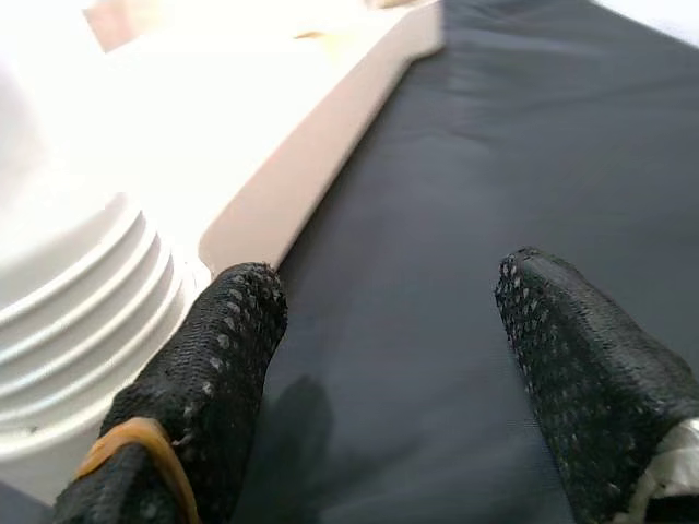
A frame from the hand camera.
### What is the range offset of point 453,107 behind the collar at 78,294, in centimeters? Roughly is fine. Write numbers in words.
twenty centimetres

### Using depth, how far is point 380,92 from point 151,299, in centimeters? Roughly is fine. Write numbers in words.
twenty-two centimetres

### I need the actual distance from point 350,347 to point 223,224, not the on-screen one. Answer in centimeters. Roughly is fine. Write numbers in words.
five centimetres

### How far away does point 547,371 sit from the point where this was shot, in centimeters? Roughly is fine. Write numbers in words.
eight centimetres

